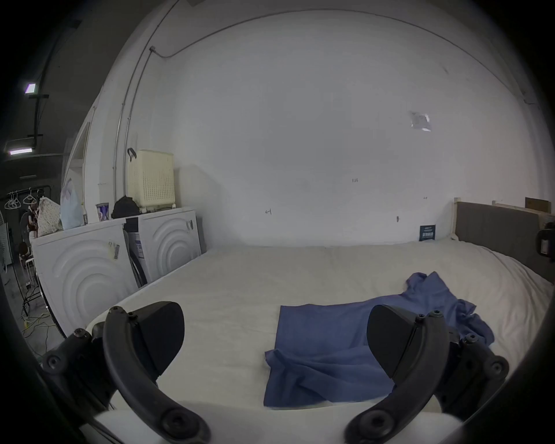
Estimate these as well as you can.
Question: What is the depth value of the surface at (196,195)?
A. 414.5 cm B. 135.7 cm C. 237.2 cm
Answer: B. 135.7 cm

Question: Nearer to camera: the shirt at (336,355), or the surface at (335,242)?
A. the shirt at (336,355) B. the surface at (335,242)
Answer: A. the shirt at (336,355)

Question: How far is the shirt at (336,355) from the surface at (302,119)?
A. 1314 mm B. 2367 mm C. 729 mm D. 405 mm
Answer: A. 1314 mm

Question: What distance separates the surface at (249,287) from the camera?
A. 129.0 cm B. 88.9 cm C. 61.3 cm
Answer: C. 61.3 cm

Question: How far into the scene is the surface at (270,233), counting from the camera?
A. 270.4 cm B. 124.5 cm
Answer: B. 124.5 cm

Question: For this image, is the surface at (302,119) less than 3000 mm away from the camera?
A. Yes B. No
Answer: A. Yes

